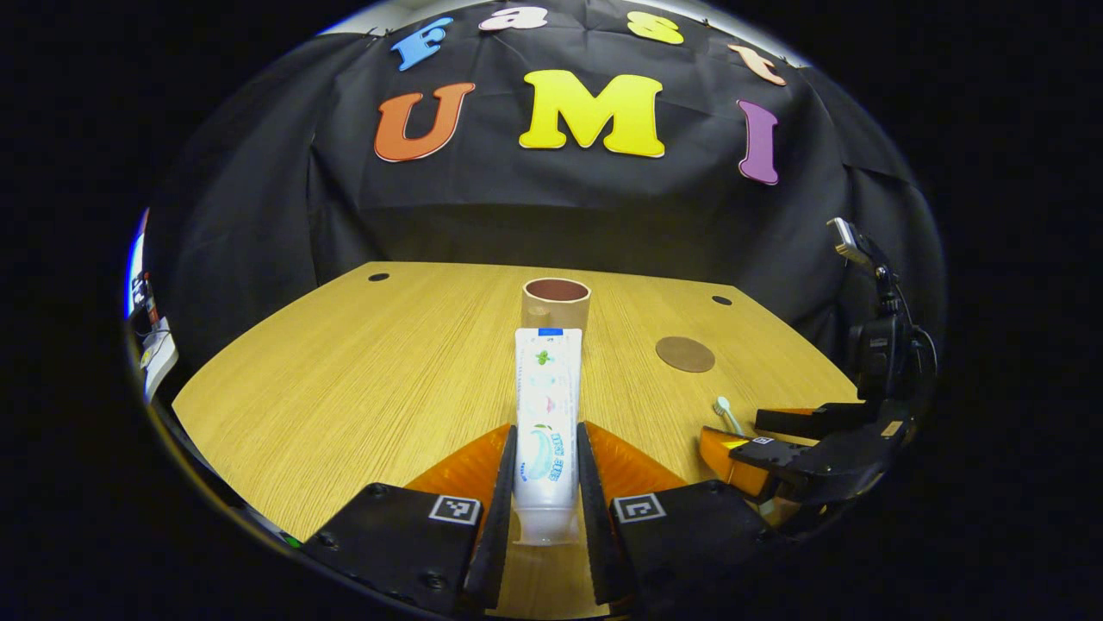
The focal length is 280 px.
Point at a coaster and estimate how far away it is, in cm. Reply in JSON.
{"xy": [685, 354], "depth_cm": 35.0}
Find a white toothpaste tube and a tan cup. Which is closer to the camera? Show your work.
White toothpaste tube: at (546, 405), depth ~ 13.4 cm
Tan cup: at (556, 304), depth ~ 26.6 cm
Comparison: 13.4 < 26.6
Closer to the camera: white toothpaste tube
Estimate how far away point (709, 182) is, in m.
0.524
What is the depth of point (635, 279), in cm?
63.8
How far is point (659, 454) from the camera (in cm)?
20.1
